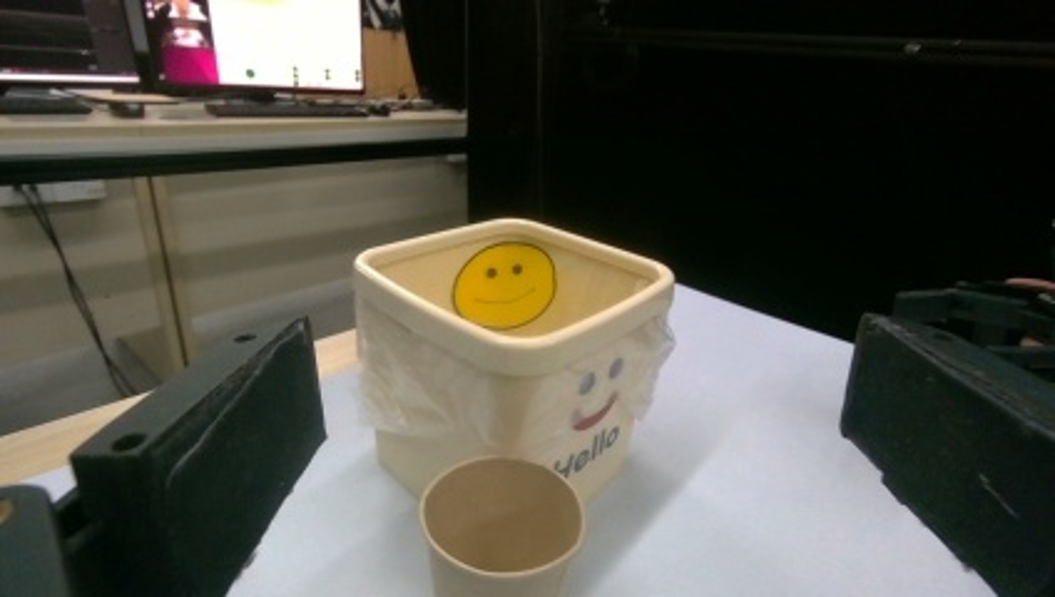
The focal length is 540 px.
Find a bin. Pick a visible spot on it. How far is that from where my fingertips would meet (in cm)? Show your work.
Where the fingertips would meet: at (576, 329), depth ≈ 11.2 cm
Bin: at (513, 351), depth ≈ 24.6 cm
Ahead = object depth - fingertip depth = 24.6 - 11.2 = 13.4 cm
Right of the fingertips ≈ -1.6 cm
Down from the fingertips ≈ 1.8 cm
Total distance = √(ahead² + right² + down²) = √(13.4² + (-1.6)² + 1.8²) = 13.6 cm
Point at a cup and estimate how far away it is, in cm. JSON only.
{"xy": [501, 528], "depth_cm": 28.1}
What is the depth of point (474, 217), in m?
1.65
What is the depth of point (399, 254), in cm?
35.5
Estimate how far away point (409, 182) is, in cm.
173.6
